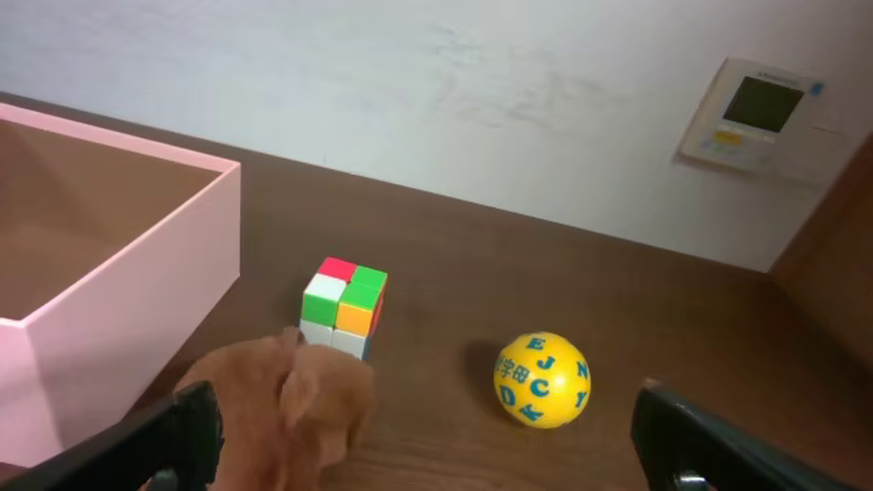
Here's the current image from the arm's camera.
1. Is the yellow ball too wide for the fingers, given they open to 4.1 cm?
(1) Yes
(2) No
(1)
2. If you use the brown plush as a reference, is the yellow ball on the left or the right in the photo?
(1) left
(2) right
(2)
